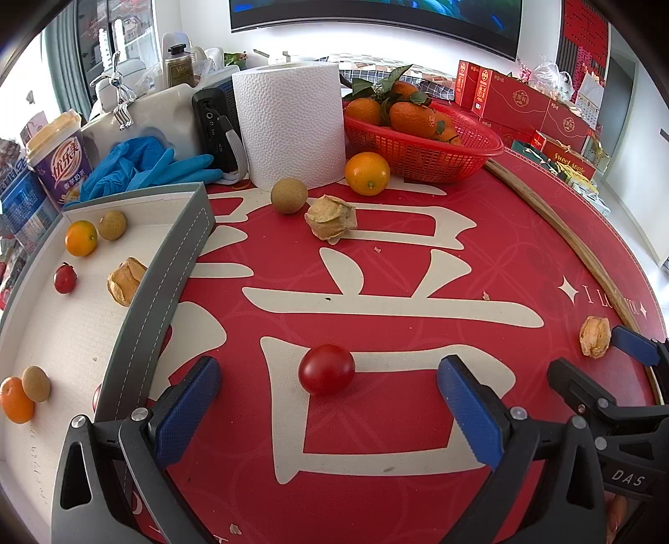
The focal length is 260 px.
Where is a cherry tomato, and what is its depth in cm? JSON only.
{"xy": [326, 369], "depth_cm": 9.5}
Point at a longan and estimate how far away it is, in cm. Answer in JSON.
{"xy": [289, 195], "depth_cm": 16.1}
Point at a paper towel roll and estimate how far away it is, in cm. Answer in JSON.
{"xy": [292, 126], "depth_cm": 14.8}
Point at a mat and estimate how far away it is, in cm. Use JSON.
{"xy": [376, 481], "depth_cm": 8.2}
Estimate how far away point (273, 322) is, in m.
0.127
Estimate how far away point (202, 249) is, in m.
0.158
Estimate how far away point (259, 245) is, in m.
0.159
